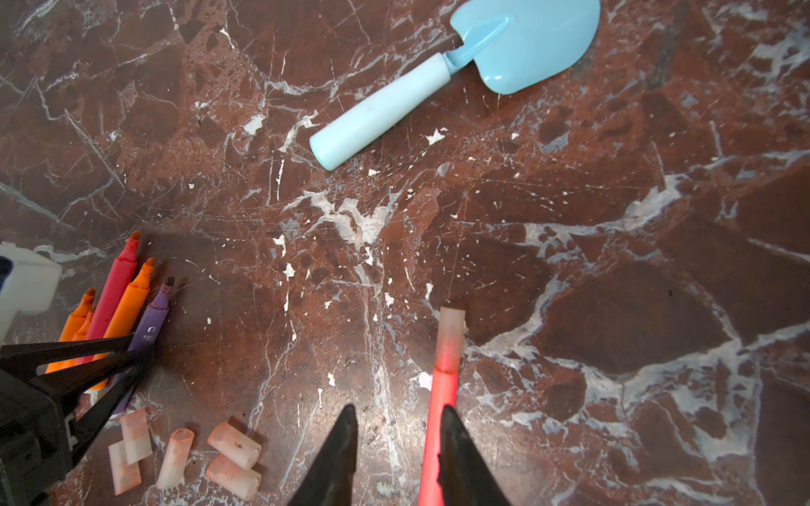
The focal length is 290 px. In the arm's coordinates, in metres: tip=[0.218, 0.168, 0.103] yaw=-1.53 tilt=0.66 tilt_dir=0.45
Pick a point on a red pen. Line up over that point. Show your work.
Red pen: at (445, 380)
Spot straight below the gripper: (432, 361)
Gap right in the picture ≈ 0.008 m
Gap up in the picture ≈ -0.009 m
Picture right, in the arm's axes = (cos(yaw), sin(yaw)) = (cos(-1.53), sin(-1.53)) = (0.041, -0.999)
Picture up, in the arm's axes = (-sin(yaw), cos(yaw)) = (0.999, 0.041)
Move = gap right × picture right + gap up × picture up = 0.008 × (0.041, -0.999) + (-0.009) × (0.999, 0.041) = (-0.009, -0.008) m
New position = tip + move = (0.218, 0.168) + (-0.009, -0.008) = (0.209, 0.160) m
Distance to move = √((-0.009)² + (-0.008)²) = 0.012 m
Lined up to begin with (within 0.02 m)? 0.012 < 0.02, so yes
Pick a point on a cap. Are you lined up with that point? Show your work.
Cap: at (452, 333)
Spot straight below the gripper: (432, 361)
Gap right in the picture ≈ 0.013 m
Gap up in the picture ≈ 0.016 m
Picture right, in the arm's axes = (cos(yaw), sin(yaw)) = (cos(-1.53), sin(-1.53)) = (0.041, -0.999)
Picture up, in the arm's axes = (-sin(yaw), cos(yaw)) = (0.999, 0.041)
Move = gap right × picture right + gap up × picture up = 0.013 × (0.041, -0.999) + 0.016 × (0.999, 0.041) = (0.017, -0.012) m
New position = tip + move = (0.218, 0.168) + (0.017, -0.012) = (0.235, 0.156) m
Distance to move = √(0.017² + (-0.012)²) = 0.021 m
Lined up (within 0.02 m)? 0.021 ≥ 0.02, so no
